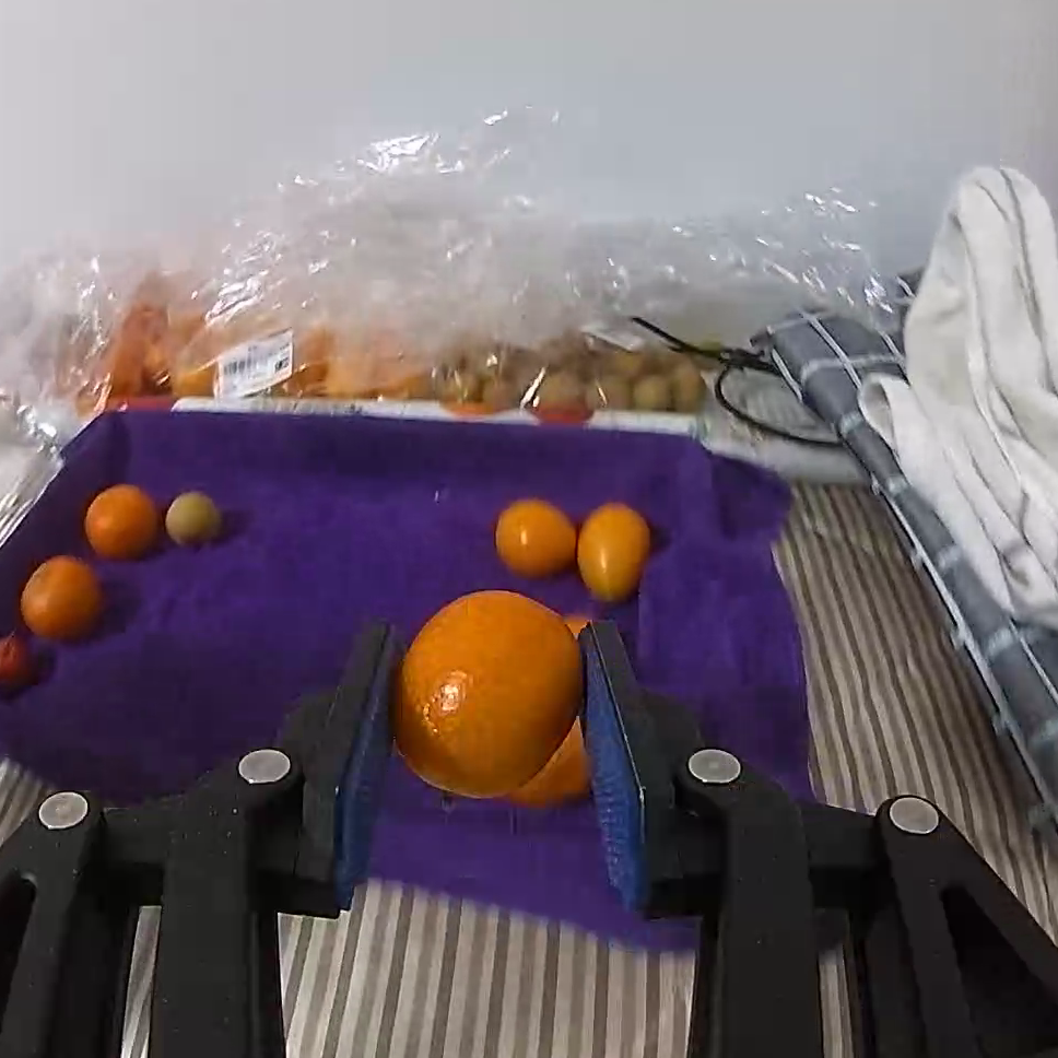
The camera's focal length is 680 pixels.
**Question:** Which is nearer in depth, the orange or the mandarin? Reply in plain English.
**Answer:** The orange, it seems.

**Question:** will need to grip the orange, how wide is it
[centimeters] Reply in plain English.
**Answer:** 2.9 cm, roughly.

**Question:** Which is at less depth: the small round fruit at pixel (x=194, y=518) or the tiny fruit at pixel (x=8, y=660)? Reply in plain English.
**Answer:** The tiny fruit, by the look of it.

